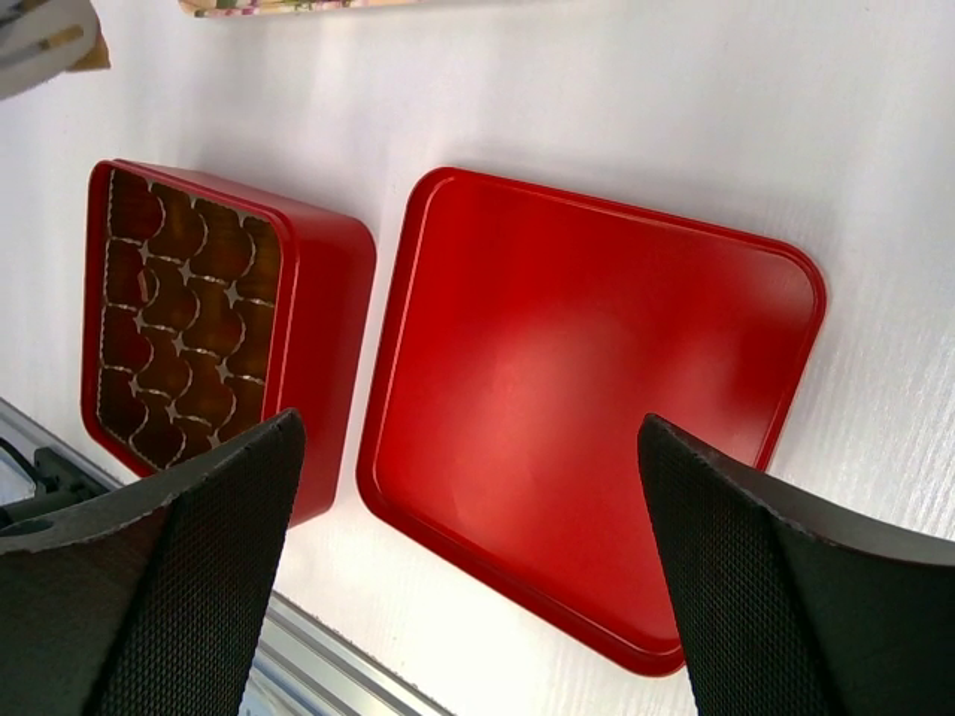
Estimate how much forward motion is left before the fingertips draw even with the red lid at 555,316. [cm] Answer: 9.7 cm
Operator question: is the red box at 230,290 on the right of the gripper? Answer: no
What's the camera's distance to the red box at 230,290 (cm)? Answer: 30.1 cm
How far should the hand move laterally to line up with the red lid at 555,316 (cm)? Answer: 3.6 cm to the right
